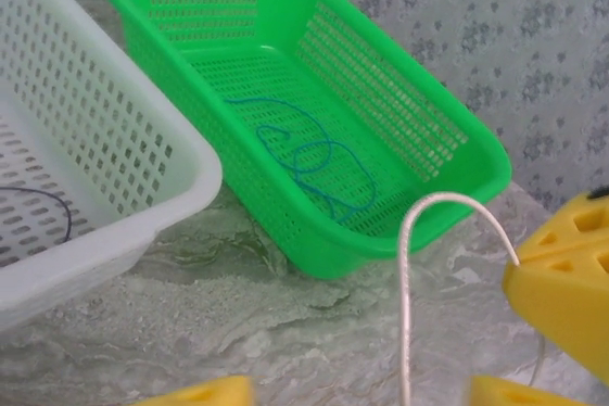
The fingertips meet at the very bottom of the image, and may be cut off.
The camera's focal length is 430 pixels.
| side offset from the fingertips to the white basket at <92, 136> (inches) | 7.2 left |
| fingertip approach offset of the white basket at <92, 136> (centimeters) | 22.4 |
